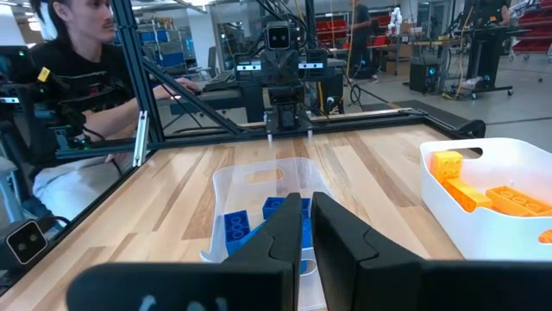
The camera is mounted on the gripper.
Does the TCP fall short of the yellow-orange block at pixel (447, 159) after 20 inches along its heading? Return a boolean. false
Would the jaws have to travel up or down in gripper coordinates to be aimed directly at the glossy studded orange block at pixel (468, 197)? down
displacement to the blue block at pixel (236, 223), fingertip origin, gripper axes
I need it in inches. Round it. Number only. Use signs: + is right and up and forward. [-3, -6, 8]
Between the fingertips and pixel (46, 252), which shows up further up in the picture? the fingertips
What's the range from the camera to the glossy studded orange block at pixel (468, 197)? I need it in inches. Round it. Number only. 14
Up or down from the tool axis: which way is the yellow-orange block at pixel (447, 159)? down
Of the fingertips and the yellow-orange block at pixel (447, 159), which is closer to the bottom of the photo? the fingertips
